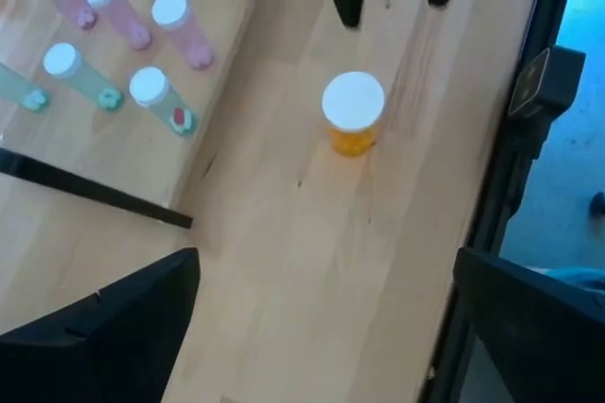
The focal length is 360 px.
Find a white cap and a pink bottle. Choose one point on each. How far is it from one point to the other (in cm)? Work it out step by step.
White cap: at (353, 95), depth ≈ 26.6 cm
Pink bottle: at (179, 22), depth ≈ 26.2 cm
Offset in the image plane ≈ 13.7 cm
Depth offset = 26.6 - 26.2 = 0.4 cm
Distance = √(offset in the image plane² + depth offset²) = √(13.7² + 0.4²) = 13.7 cm
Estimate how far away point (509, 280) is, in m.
0.082
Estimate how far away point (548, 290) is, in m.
0.076
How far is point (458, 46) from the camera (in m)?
0.338
